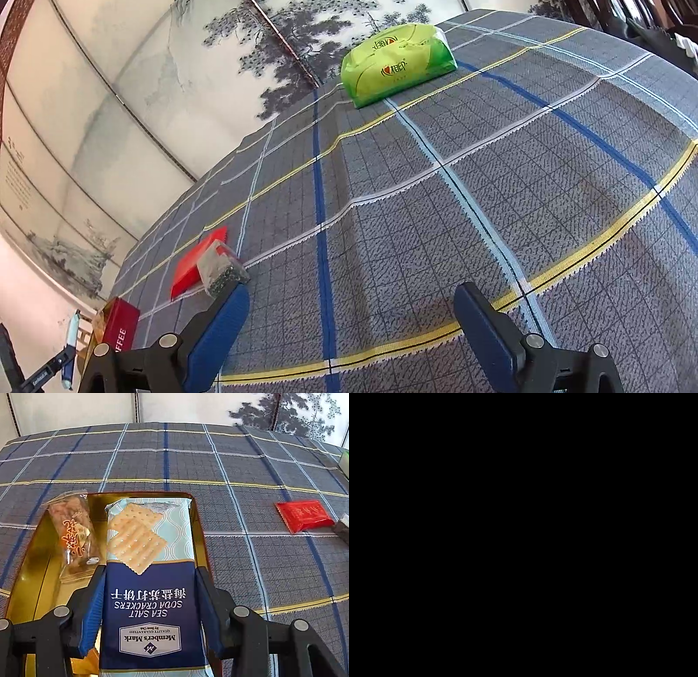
Comparing the flat red packet at column 304, row 516 with the gold tin at column 30, row 558, the object at greater depth is the flat red packet.
The camera depth at the spot at pixel column 251, row 401 is 59.0 centimetres.
The spot at pixel column 208, row 601 and the table at column 239, row 462 differ in depth, and the closer of them is the spot at pixel column 208, row 601.
The distance separating the spot at pixel column 208, row 601 and the flat red packet at column 304, row 516 is roughly 27.9 centimetres.
As for the spot at pixel column 232, row 544 and the spot at pixel column 86, row 423, the farther away is the spot at pixel column 86, row 423.
The photo places the spot at pixel column 118, row 417 at a depth of 63.0 centimetres.
The 3D distance between the spot at pixel column 106, row 479 and the spot at pixel column 118, row 417 comes to 43.0 centimetres.
